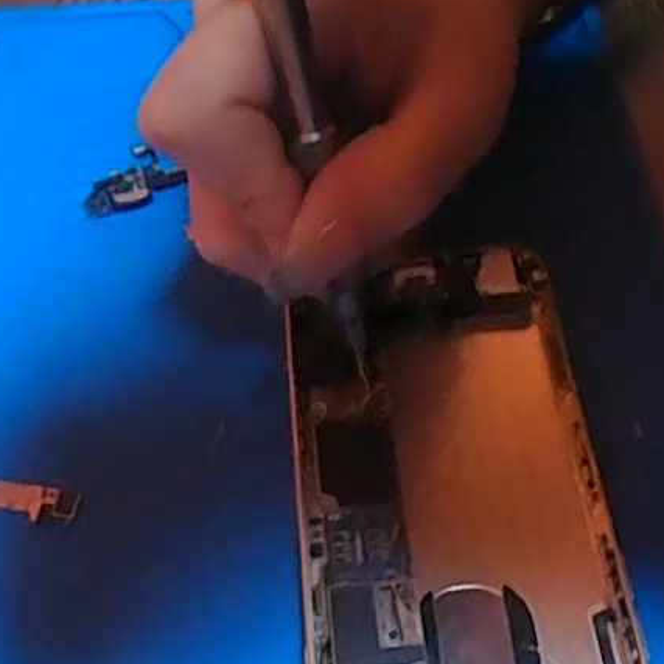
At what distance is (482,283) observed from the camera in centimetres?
22.8

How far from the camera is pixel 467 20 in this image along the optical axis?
196 mm

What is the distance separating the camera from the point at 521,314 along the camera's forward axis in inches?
8.79

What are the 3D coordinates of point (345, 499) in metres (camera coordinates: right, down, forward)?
(0.003, 0.037, 0.196)

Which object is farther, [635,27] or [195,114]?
[635,27]

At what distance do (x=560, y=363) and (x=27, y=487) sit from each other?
0.12 meters

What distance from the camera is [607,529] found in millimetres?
189

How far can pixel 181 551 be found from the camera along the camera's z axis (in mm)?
196

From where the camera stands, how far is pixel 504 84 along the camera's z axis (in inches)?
7.71

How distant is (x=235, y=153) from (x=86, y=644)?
4.05 inches

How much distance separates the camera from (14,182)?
0.26 m

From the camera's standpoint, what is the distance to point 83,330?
0.770 feet

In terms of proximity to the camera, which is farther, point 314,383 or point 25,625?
point 314,383

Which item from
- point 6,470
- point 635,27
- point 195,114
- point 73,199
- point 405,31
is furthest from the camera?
point 635,27

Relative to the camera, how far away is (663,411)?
208 millimetres

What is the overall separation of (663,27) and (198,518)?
0.22 metres

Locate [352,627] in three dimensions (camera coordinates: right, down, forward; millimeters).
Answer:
(4, 59, 178)

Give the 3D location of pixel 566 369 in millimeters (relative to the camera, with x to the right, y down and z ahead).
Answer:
(56, 9, 212)

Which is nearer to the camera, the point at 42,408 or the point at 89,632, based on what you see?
the point at 89,632

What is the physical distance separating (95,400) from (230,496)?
45mm

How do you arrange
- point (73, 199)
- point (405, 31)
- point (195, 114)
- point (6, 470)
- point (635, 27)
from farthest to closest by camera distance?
point (635, 27)
point (73, 199)
point (6, 470)
point (405, 31)
point (195, 114)

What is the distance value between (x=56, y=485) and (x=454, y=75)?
0.12 metres

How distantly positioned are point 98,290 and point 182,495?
0.07m
